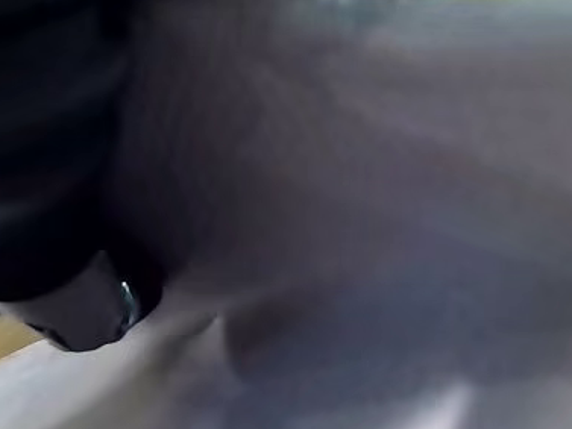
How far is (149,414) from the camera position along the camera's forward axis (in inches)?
4.40

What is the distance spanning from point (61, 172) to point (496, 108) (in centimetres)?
6.9

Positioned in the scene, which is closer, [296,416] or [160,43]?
[160,43]

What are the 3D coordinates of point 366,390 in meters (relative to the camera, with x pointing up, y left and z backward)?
(-0.033, -0.015, -0.091)

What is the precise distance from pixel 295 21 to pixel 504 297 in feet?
0.200

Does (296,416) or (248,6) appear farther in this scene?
(296,416)

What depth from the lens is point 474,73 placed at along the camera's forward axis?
83 millimetres

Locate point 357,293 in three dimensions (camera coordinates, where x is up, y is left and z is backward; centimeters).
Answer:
(-1.5, -1.4, -9.5)

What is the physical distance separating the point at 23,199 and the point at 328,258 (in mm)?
54

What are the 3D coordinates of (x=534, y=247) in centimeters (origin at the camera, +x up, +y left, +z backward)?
(-0.6, -4.4, -9.4)

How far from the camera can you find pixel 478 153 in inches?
3.38

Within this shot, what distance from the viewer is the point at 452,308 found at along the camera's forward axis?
0.093m

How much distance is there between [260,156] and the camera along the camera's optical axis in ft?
0.257

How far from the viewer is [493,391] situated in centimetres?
8.6

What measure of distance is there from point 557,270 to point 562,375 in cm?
1.9

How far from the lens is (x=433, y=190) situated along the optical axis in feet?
0.284

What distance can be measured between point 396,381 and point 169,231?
0.050m

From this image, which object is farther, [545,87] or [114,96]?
[545,87]

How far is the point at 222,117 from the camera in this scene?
7.4 cm

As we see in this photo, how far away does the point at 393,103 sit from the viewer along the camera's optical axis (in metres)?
0.080
